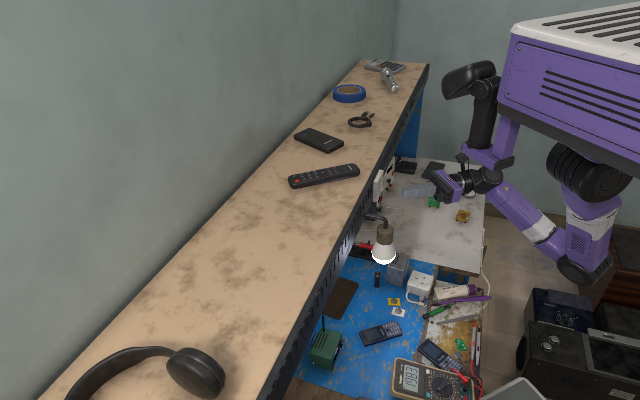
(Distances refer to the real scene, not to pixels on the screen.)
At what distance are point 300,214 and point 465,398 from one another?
577 mm

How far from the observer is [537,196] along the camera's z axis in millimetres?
2511

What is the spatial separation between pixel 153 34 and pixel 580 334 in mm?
1892

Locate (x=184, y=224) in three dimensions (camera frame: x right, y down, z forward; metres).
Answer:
(-0.267, 0.048, 0.776)

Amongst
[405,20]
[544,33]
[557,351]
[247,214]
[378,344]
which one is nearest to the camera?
[544,33]

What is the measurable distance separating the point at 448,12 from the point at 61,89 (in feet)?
6.877

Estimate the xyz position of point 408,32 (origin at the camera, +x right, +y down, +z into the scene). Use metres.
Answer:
(0.503, -0.953, 2.239)

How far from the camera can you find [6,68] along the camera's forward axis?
17.09 inches

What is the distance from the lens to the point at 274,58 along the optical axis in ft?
3.290

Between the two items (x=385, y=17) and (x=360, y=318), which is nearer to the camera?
(x=360, y=318)

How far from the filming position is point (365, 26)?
67.93 inches

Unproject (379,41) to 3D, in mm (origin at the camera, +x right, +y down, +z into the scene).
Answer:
(304, -810, 2011)

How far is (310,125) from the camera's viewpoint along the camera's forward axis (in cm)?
119.1

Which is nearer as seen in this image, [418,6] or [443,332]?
[443,332]

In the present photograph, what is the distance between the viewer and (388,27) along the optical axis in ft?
7.044

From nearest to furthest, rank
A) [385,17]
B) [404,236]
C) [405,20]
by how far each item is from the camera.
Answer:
[404,236], [385,17], [405,20]

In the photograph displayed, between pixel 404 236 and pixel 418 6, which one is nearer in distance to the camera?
pixel 404 236

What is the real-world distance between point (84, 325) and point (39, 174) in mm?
244

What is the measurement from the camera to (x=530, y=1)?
1.958 metres

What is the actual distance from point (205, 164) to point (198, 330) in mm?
343

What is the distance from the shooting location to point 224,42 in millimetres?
795

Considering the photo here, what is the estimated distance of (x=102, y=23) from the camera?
0.534m

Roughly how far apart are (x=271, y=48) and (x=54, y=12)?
0.565 meters
